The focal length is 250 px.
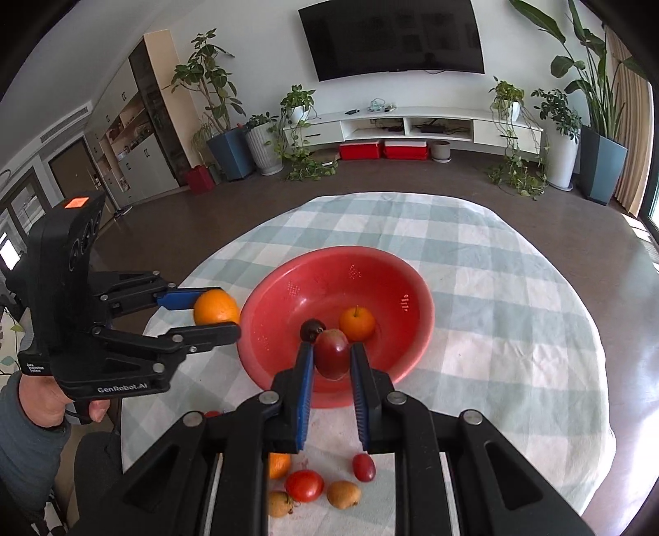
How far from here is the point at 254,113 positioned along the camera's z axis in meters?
2.002

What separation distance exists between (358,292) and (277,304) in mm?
100

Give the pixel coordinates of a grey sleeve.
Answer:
[25, 445]

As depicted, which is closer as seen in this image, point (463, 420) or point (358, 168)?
point (463, 420)

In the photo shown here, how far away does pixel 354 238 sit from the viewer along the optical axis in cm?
41.0

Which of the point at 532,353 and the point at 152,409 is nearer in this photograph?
the point at 532,353

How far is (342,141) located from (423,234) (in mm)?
1743

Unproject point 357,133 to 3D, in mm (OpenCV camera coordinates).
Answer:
(223, -1250, 1796)

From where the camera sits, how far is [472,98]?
4.292 feet

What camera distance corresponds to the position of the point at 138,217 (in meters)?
2.923

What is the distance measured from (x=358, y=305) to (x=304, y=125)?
192.1 cm

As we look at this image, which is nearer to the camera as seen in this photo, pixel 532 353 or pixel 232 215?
pixel 532 353

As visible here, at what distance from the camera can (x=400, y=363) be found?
189 millimetres

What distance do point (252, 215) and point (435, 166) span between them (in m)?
1.398

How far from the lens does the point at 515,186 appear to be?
126.4cm

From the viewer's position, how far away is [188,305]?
18.9cm

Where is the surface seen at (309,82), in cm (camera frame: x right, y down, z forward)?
(-18.1, -176.6, 165.8)

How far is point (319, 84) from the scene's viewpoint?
5.437 ft
